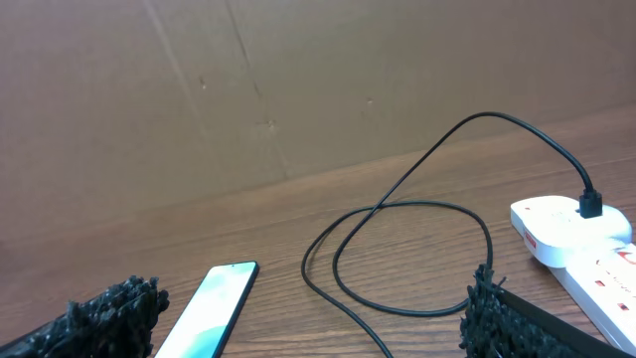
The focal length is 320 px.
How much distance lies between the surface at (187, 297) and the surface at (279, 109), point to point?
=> about 35.8 cm
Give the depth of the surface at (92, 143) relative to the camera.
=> about 69.2 cm
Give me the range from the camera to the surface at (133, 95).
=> about 63.4 cm
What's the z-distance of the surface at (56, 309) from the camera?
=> about 48.6 cm
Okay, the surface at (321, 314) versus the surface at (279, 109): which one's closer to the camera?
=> the surface at (321, 314)
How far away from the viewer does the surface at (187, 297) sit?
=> about 42.0 cm
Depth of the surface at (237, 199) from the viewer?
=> about 65.9 cm
